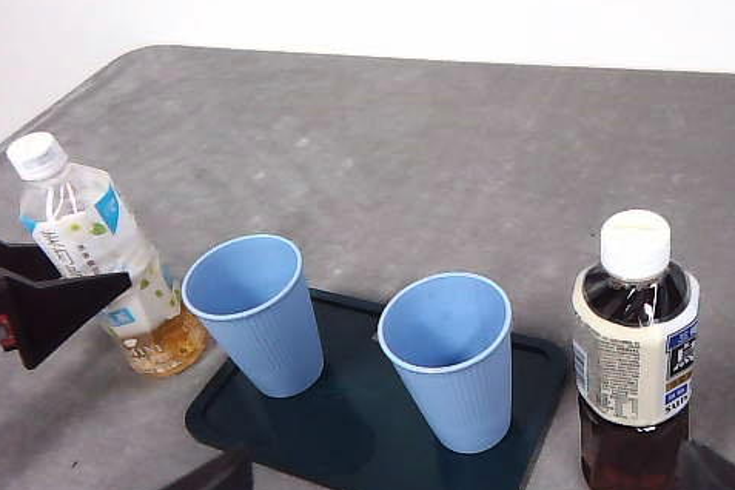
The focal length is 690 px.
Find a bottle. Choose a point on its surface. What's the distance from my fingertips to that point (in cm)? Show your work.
Where the fingertips would meet: at (470, 466), depth ~ 12.3 cm
Bottle: at (74, 213), depth ~ 44.5 cm
Ahead = object depth - fingertip depth = 44.5 - 12.3 = 32.2 cm
Right of the fingertips ~ -25.0 cm
Down from the fingertips ~ -8.5 cm
Straight-line distance = sqrt(ahead**2 + right**2 + down**2) = sqrt(32.2**2 + (-25.0)**2 + (-8.5)**2) = 41.6 cm
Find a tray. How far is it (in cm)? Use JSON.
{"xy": [355, 436], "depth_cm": 49.5}
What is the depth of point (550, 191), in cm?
65.6
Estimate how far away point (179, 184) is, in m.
0.752
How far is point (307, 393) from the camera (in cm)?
52.8
